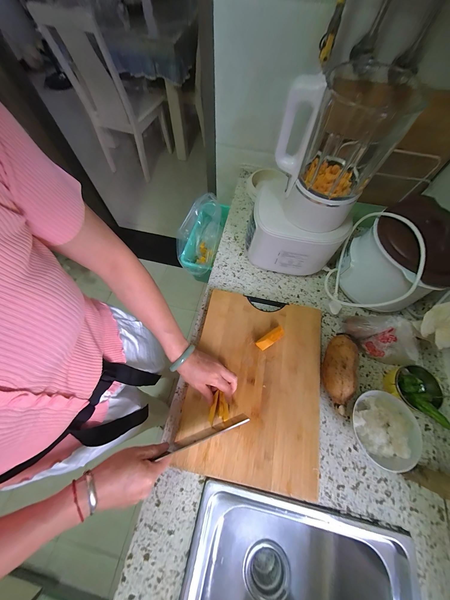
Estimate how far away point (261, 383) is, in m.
0.467
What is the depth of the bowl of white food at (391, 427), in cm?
43.5
